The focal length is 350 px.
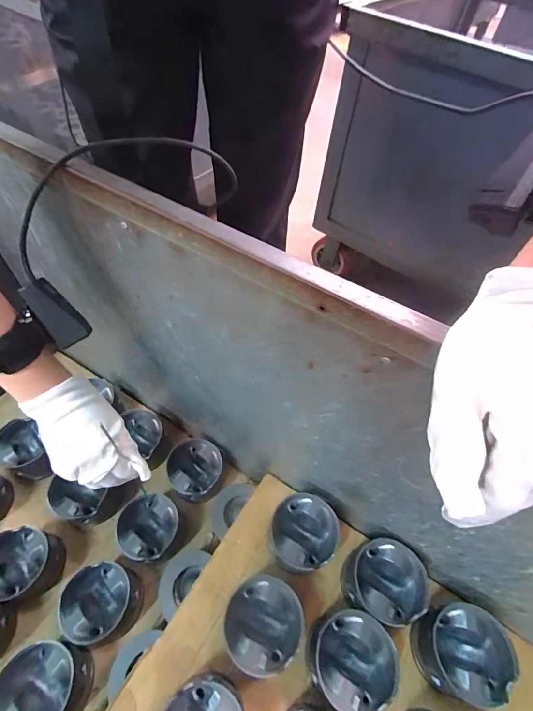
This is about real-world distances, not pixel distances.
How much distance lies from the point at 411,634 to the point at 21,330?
56.3cm

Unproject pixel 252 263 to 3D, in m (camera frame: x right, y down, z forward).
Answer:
(-0.011, -0.070, 0.268)

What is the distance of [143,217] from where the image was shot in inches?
11.88

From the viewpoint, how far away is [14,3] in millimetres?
801

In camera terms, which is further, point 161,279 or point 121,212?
point 161,279

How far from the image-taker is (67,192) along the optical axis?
342 millimetres

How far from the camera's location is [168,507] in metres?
0.525

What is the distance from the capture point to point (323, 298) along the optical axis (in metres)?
0.253

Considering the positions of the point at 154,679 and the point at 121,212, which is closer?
the point at 121,212

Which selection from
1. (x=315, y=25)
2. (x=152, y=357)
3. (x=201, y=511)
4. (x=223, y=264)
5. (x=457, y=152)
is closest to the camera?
(x=223, y=264)

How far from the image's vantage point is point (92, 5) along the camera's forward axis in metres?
0.317

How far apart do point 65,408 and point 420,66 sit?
2.856ft

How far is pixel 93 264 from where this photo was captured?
0.415 metres

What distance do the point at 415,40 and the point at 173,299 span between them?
711 mm

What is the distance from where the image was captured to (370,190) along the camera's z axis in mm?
931

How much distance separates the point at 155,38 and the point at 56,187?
197 millimetres

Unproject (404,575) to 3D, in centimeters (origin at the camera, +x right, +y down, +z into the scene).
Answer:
(17.3, 27.5, 43.7)

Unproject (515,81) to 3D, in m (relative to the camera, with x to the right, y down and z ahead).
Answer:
(0.416, -0.458, 0.583)

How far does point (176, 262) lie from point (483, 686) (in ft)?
1.732

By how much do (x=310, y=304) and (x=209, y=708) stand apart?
399 millimetres

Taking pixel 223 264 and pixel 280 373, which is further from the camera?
pixel 280 373

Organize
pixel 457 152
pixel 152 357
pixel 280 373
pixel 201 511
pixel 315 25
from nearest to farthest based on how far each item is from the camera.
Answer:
pixel 280 373 < pixel 315 25 < pixel 152 357 < pixel 201 511 < pixel 457 152

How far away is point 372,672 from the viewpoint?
0.387 meters
